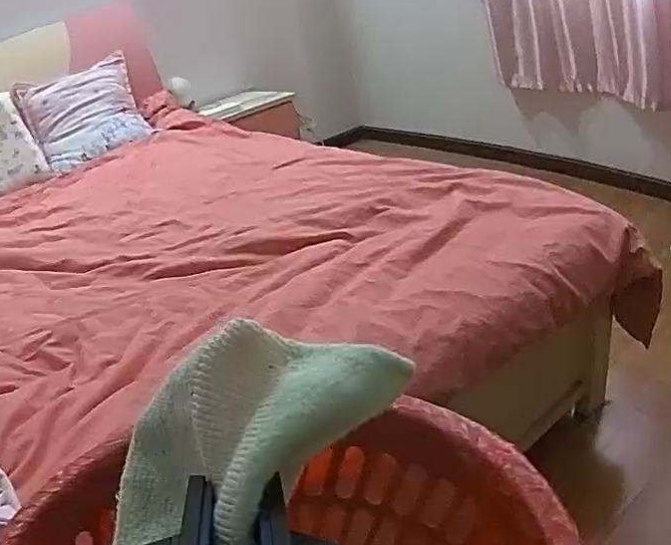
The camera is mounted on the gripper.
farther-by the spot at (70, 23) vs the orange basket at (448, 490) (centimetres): 183
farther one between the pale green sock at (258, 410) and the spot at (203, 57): spot at (203, 57)
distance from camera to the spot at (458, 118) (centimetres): 276
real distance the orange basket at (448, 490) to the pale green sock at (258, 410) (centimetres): 20
